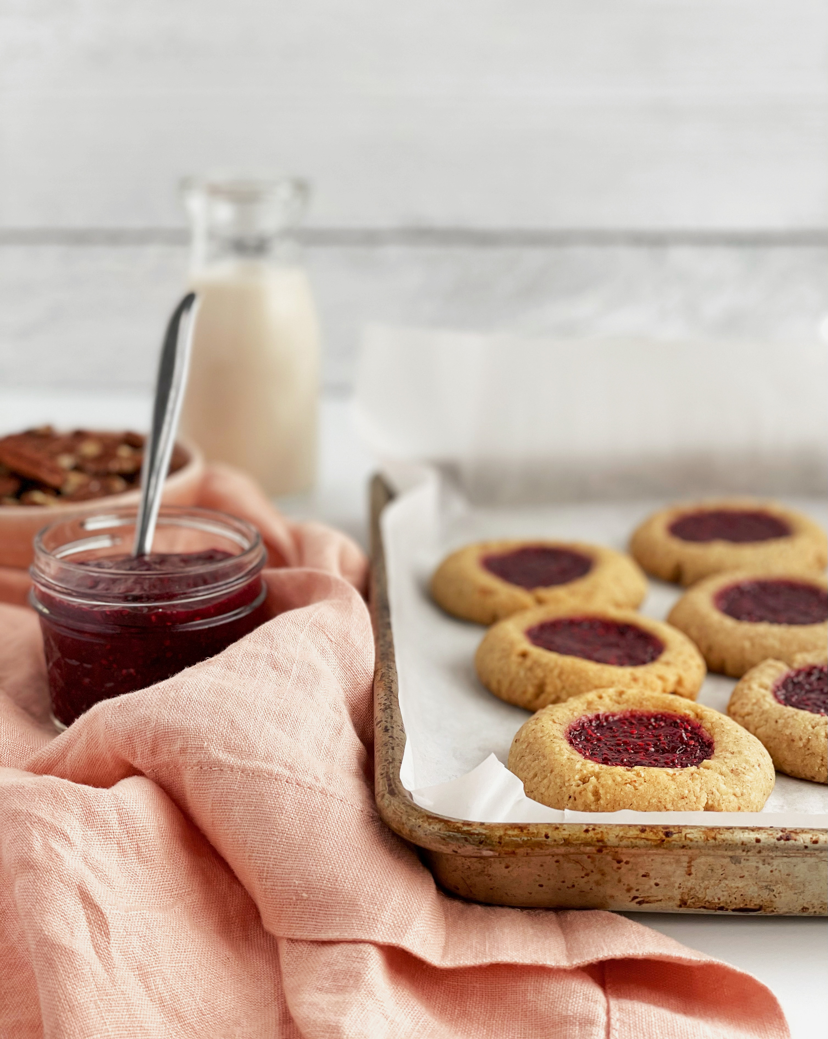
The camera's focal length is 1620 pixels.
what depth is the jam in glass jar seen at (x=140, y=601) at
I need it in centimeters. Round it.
45 centimeters

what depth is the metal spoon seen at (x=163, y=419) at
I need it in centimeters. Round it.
51 centimeters

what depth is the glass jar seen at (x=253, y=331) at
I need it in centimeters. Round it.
64 centimeters

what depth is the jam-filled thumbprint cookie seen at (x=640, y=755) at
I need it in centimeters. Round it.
43 centimeters

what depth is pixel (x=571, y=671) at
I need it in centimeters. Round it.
49 centimeters

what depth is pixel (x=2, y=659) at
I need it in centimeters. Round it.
49 centimeters

